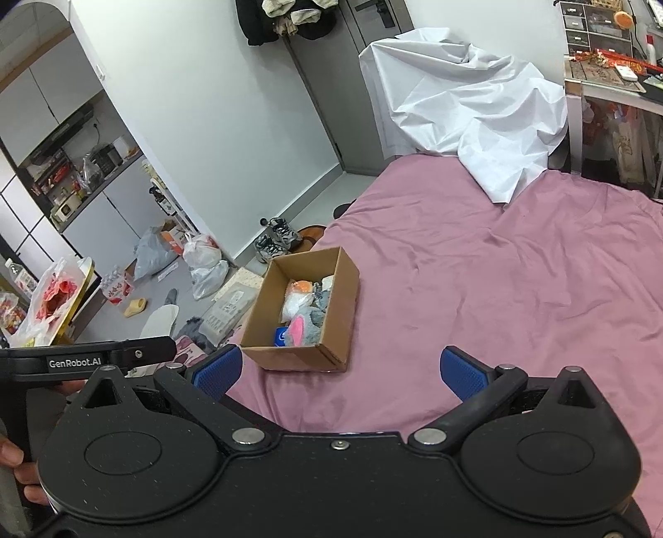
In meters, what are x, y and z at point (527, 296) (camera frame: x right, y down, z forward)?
(0.292, 0.036, 0.417)

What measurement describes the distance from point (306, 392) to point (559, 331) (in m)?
0.398

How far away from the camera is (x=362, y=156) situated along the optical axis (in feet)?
5.699

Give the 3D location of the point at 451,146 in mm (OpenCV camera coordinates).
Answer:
(302, -343, 753)

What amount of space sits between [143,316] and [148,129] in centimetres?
117.7

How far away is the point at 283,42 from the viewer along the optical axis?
133.6 centimetres

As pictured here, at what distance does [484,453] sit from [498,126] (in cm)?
88.6

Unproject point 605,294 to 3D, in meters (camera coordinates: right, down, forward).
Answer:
(0.419, 0.033, 0.354)

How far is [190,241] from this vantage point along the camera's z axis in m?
1.456

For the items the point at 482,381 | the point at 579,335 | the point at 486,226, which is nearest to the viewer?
the point at 482,381

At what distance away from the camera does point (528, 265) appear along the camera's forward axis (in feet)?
1.503

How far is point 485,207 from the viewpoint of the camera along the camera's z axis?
1.941 ft

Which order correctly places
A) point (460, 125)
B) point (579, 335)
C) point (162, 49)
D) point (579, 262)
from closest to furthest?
1. point (579, 335)
2. point (579, 262)
3. point (460, 125)
4. point (162, 49)

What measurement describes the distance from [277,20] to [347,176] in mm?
1057

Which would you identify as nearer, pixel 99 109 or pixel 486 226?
pixel 486 226

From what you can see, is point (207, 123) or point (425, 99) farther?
point (207, 123)

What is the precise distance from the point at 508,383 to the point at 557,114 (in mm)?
822

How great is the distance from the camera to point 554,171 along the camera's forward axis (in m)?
0.563

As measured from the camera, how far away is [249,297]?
1318 millimetres

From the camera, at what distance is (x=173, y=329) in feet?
4.851

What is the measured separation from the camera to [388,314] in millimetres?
518

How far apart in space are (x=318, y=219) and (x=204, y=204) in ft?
2.004

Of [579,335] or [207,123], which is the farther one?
[207,123]
